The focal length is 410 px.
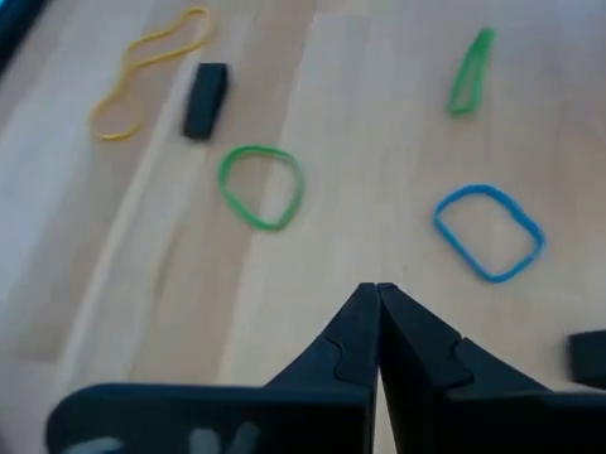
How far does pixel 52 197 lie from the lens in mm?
280

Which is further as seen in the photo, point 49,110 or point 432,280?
point 49,110

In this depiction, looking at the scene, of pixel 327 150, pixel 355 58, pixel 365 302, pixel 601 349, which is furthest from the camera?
pixel 355 58

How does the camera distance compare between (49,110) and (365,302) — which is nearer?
(365,302)

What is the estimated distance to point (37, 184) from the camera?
28.6 centimetres

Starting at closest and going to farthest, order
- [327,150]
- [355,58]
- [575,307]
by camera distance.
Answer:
[575,307], [327,150], [355,58]

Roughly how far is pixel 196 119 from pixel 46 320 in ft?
0.501

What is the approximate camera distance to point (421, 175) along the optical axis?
9.95 inches

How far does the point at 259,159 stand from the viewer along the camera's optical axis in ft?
0.896

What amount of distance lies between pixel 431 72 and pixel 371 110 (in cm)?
5.4

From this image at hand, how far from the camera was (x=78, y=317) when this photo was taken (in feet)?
0.791

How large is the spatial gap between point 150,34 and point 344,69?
0.163m

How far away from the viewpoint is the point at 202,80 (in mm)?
287

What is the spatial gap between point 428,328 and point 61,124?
32.0cm

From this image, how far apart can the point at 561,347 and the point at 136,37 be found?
370 millimetres

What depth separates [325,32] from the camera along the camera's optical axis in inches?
12.46

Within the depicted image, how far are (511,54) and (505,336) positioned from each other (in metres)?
0.203

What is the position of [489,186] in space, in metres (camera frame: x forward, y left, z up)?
(0.241, -0.113, 0.025)

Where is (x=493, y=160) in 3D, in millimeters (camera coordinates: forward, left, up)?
(251, -120, 42)

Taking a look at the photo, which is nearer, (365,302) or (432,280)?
(365,302)

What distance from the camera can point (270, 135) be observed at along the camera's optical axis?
0.280 metres

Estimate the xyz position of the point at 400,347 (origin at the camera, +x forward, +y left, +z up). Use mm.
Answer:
(76, -18, -23)

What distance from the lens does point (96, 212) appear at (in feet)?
0.888
